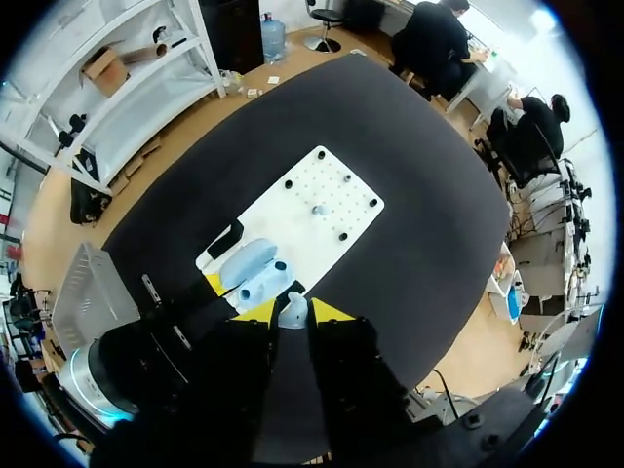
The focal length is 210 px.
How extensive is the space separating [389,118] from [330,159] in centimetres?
19.8

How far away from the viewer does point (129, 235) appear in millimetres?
306

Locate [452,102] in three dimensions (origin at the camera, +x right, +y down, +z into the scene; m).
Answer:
(1.508, -1.233, 1.328)

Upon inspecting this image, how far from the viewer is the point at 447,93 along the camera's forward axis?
138.0 centimetres

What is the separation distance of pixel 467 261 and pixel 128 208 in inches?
67.51

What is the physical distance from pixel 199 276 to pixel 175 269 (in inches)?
1.88

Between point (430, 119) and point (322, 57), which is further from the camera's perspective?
point (322, 57)

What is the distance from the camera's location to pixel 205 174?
33.6cm

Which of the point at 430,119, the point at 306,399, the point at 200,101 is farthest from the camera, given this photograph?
the point at 200,101

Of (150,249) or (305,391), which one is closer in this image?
(305,391)

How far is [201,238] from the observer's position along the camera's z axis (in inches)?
12.35

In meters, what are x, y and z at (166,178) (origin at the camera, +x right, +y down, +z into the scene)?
(-0.259, -0.094, 0.332)

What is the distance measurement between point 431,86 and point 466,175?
1640 mm

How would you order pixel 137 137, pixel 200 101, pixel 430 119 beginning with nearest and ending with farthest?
pixel 430 119, pixel 137 137, pixel 200 101

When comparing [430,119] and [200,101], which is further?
[200,101]

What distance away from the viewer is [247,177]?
338mm

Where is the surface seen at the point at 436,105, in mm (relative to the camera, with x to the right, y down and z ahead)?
(1321, -1184, 1414)

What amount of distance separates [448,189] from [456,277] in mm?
189

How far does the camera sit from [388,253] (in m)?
0.327

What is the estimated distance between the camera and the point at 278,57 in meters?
1.289

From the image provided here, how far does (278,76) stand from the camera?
1.288 meters

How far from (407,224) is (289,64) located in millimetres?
1703

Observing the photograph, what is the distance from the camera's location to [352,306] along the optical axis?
0.306 m
